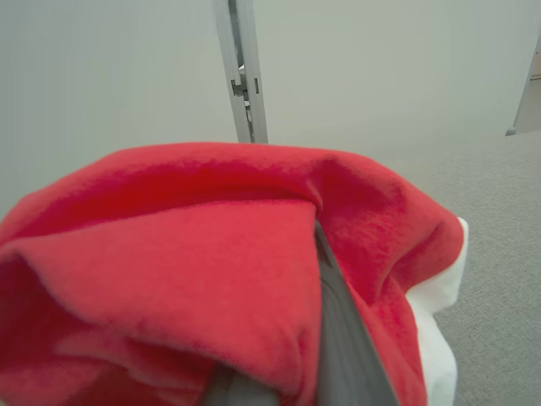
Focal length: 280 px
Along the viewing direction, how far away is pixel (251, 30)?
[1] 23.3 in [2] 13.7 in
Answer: 1
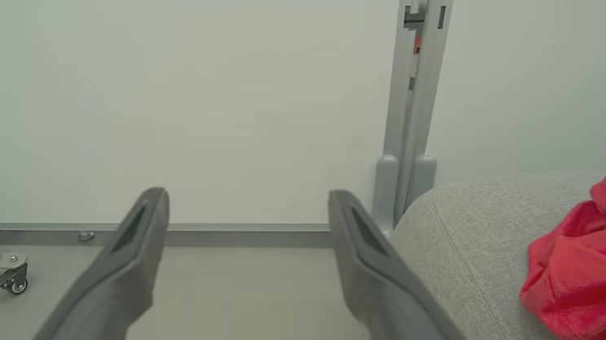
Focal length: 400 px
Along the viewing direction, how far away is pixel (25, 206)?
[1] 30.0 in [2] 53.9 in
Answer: 1
